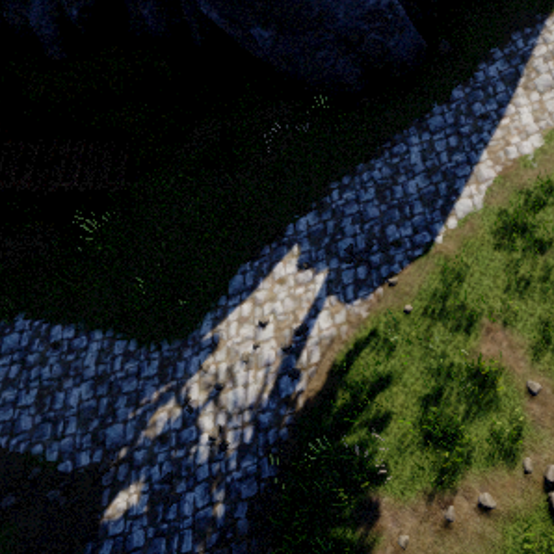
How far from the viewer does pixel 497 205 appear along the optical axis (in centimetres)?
1209

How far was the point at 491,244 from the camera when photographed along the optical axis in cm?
1174

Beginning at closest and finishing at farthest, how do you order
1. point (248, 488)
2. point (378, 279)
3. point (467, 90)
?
point (248, 488) < point (378, 279) < point (467, 90)

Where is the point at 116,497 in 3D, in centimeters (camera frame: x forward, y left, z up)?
(1311, 294, -415)

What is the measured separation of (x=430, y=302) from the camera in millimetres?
11804

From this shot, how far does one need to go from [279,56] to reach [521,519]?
11.7 m

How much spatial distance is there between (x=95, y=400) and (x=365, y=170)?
25.9ft

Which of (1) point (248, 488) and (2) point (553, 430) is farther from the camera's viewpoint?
(1) point (248, 488)

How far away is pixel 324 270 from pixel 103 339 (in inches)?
215

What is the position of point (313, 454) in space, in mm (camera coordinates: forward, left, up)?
(11527, -779, -3172)

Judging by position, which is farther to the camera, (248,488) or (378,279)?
(378,279)

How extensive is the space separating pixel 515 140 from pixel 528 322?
452cm

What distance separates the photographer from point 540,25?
13.7 m

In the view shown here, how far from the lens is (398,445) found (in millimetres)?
10821

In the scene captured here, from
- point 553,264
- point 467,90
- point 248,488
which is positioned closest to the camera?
point 553,264

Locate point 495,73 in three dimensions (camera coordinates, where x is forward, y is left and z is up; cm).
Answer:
(1382, -552, 517)

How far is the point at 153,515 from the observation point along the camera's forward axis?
1252cm

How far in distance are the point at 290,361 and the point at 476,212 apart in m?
5.01

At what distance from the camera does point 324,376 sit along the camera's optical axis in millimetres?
12165

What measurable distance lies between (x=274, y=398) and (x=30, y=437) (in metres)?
5.52

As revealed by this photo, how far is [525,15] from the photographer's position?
14.1 metres

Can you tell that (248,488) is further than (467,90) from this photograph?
No

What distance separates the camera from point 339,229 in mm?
13757
